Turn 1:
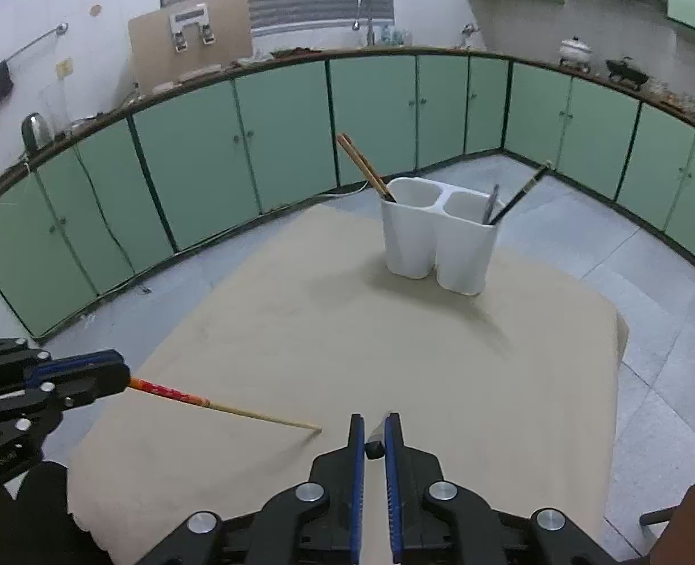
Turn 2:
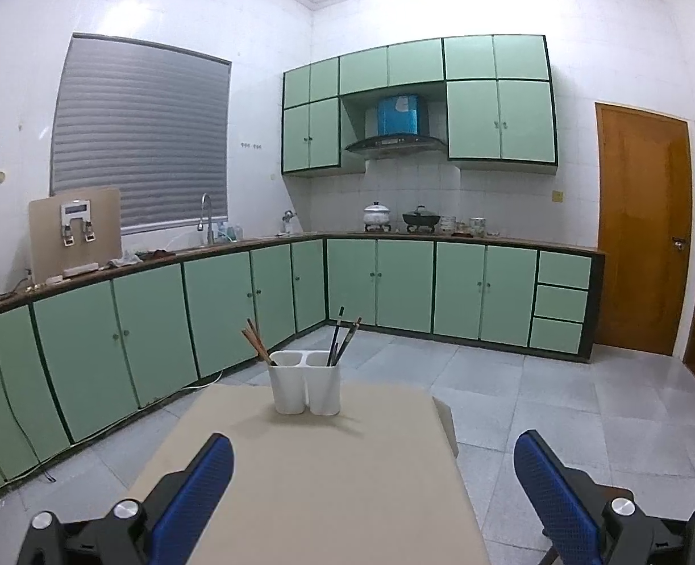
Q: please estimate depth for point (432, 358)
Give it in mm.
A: Approx. 2221 mm
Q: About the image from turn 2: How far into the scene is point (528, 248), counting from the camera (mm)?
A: Approx. 2088 mm
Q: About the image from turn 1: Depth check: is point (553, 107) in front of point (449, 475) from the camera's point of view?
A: No
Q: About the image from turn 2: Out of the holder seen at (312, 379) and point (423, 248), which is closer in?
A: The holder seen at (312, 379)
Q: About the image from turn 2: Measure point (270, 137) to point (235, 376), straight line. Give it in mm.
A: Approx. 2108 mm
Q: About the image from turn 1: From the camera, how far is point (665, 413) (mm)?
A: Approx. 704 mm
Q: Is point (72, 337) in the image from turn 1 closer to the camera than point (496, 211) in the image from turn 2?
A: Yes
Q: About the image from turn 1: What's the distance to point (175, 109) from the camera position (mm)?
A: Approx. 1158 mm
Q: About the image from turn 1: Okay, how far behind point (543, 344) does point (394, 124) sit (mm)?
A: Approx. 1338 mm
